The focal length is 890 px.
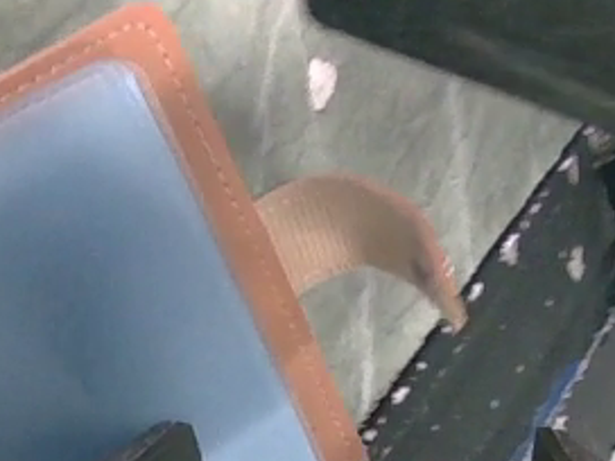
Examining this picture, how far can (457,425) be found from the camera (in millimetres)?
238

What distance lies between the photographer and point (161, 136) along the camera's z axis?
13.9 cm

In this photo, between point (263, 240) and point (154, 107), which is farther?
point (263, 240)

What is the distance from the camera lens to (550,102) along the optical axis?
77 mm

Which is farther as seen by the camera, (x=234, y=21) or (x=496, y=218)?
(x=496, y=218)

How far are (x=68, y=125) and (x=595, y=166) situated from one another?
0.655ft

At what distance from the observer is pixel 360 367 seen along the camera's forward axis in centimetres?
20.8

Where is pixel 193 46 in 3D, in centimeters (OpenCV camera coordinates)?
(-2.0, -3.3, 16.8)

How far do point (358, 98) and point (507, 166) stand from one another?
0.066 meters

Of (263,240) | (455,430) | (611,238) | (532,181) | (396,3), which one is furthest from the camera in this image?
(611,238)

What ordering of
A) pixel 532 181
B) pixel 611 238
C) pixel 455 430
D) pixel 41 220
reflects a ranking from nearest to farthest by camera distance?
pixel 41 220, pixel 455 430, pixel 532 181, pixel 611 238

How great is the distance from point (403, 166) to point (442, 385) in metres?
0.060

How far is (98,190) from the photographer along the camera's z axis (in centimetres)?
13.4

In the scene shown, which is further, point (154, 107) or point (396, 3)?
point (154, 107)

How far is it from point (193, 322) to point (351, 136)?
0.071 meters

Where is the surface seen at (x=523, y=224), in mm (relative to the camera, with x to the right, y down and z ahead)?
(63, -2, 257)

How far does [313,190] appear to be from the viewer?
172 millimetres

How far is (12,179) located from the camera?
12.7 centimetres

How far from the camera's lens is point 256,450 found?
6.34 inches

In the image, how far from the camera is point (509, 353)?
255mm

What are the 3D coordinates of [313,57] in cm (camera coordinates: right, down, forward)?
(0.2, -3.5, 19.1)

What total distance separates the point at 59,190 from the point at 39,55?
1.00 inches

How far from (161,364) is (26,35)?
2.17 inches
